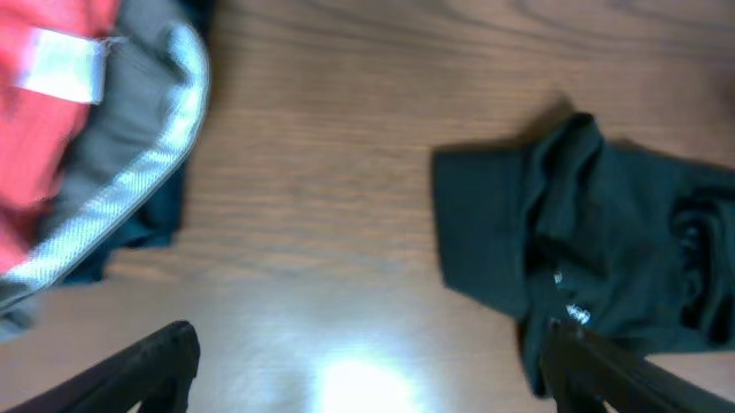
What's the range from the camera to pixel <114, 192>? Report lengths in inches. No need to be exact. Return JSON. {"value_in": 9}
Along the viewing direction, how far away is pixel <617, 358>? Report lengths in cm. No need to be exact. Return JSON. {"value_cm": 7}
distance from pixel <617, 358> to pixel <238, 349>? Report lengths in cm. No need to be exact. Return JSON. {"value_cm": 30}
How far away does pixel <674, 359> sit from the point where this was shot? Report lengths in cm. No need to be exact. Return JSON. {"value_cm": 36}
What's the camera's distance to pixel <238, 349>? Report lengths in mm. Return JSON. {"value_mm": 314}
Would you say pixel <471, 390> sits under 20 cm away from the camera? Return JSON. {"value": false}
